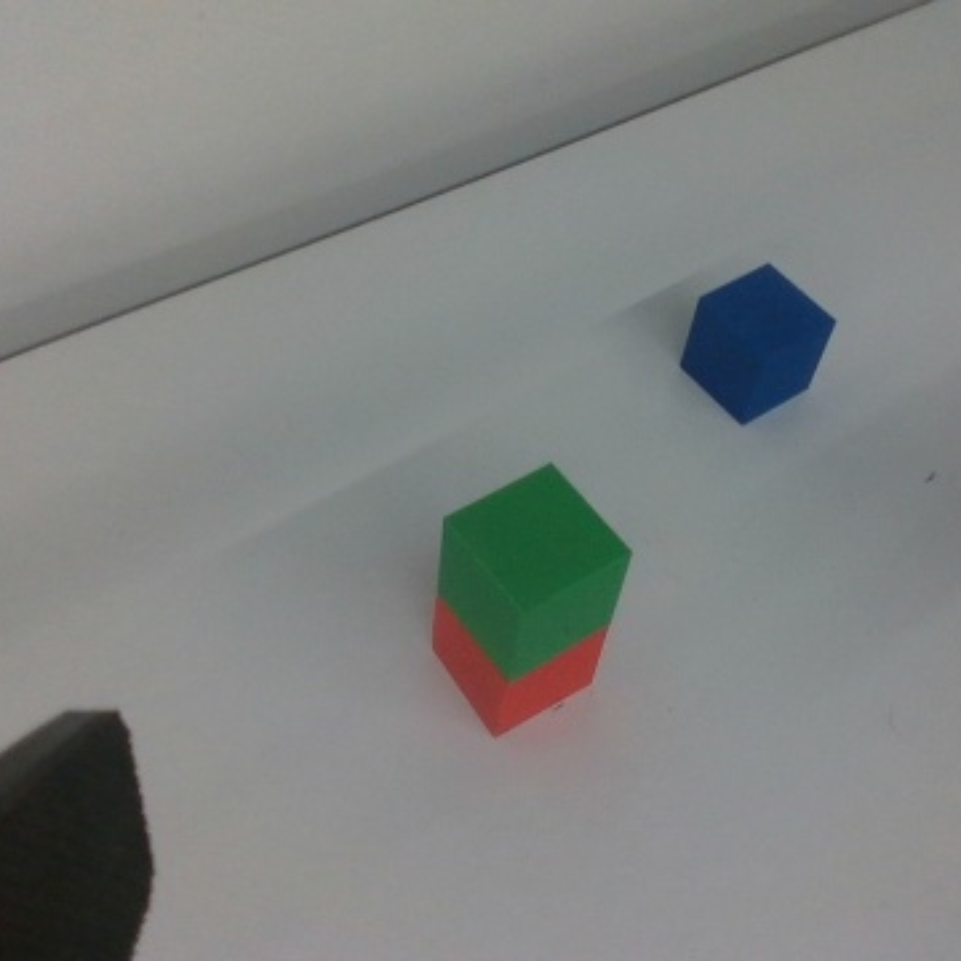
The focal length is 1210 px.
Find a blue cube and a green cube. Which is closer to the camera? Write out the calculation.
Blue cube: pixel (759, 324), depth ≈ 59.2 cm
Green cube: pixel (535, 556), depth ≈ 42.7 cm
Depths: 42.7 < 59.2
Closer to the camera: green cube
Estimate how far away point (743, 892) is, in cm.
45.8
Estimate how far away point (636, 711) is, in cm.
50.0
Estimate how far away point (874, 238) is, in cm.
70.3
